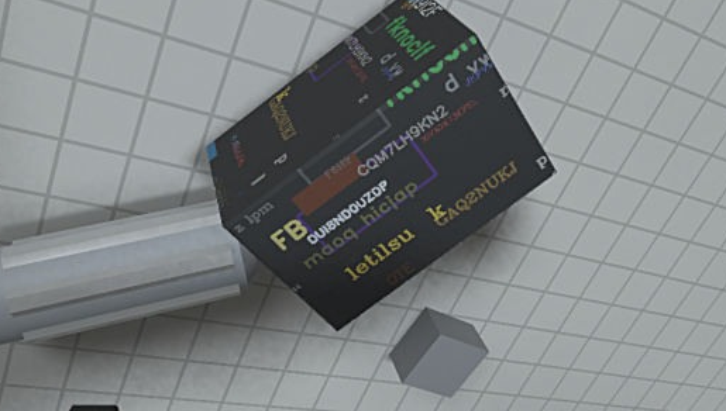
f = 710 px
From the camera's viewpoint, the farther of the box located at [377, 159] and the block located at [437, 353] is the block.
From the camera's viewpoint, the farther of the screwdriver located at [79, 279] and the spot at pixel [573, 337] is the spot at pixel [573, 337].
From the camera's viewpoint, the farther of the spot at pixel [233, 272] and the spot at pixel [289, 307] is the spot at pixel [289, 307].
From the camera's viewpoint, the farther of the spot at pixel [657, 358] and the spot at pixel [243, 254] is the spot at pixel [657, 358].
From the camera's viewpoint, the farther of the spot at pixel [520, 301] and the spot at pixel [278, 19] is the spot at pixel [520, 301].
